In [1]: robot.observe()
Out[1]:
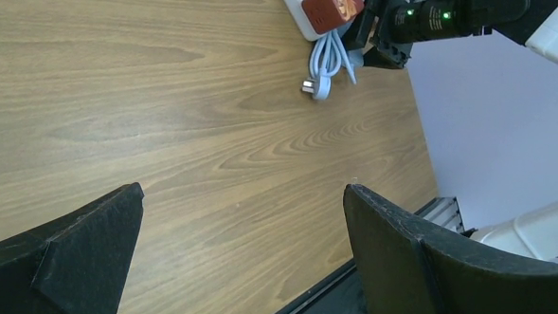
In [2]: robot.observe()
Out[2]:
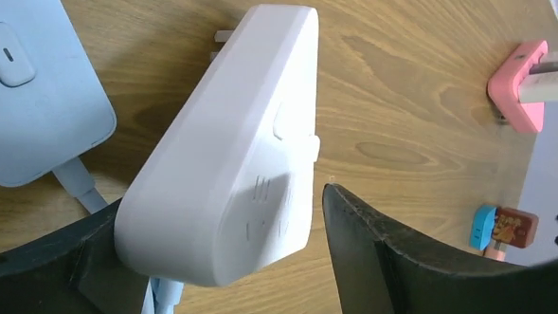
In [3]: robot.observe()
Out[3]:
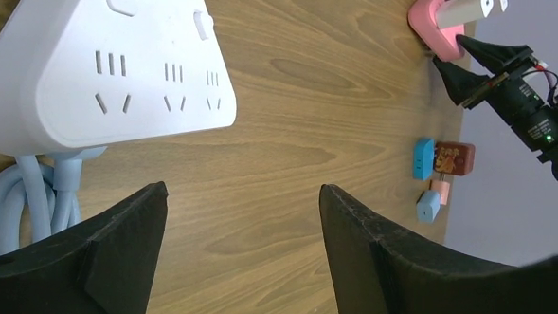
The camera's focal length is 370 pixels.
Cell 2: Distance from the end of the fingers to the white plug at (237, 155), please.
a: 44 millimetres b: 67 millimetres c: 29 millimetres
a

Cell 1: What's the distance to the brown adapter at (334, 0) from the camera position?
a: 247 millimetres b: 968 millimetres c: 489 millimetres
c

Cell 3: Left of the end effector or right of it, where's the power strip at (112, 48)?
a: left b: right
a

